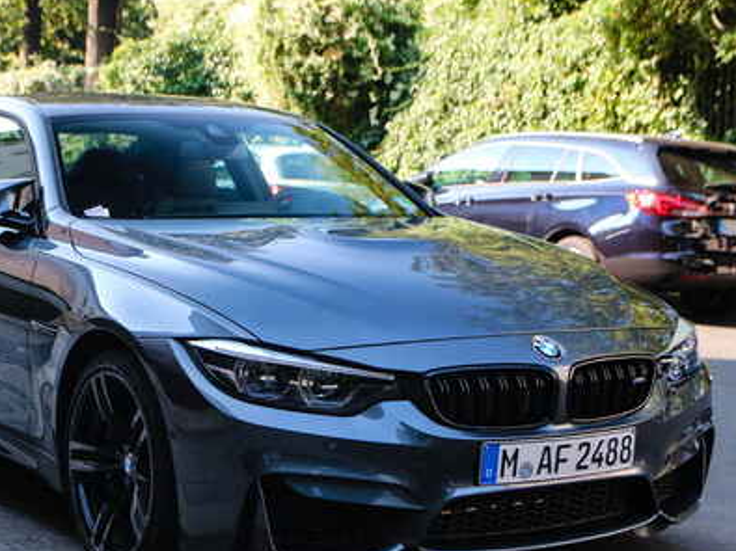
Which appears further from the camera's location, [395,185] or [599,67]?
[599,67]

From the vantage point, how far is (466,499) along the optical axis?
394 centimetres

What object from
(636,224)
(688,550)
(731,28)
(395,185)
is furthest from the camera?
(731,28)

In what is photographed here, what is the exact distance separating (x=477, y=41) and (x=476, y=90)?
70 cm

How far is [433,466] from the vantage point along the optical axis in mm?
3877

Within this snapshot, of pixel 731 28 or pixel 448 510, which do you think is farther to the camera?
pixel 731 28

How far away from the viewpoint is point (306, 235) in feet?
16.1

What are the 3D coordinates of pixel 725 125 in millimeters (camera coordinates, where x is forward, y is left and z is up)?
(16533, -4015, 1684)

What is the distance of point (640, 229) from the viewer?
12.1 meters

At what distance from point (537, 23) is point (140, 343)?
16.0 meters

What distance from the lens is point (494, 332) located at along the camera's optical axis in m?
4.11

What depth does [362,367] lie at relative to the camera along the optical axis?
3913 mm

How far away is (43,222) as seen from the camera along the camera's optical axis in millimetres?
5009

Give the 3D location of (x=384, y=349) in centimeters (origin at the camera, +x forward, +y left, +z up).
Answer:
(396, -5, -20)

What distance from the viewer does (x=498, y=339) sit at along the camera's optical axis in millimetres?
4070

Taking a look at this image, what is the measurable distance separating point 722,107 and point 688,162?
444 centimetres

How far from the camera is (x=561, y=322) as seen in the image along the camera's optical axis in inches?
168

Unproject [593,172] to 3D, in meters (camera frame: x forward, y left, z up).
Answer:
(12.77, -1.96, 0.90)

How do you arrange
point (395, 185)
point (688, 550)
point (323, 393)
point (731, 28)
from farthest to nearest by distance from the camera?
point (731, 28) > point (395, 185) > point (688, 550) > point (323, 393)

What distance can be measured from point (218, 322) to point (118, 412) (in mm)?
527

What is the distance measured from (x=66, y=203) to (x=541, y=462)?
6.61ft

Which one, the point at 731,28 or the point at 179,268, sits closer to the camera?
the point at 179,268

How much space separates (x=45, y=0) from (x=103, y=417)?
1565 inches
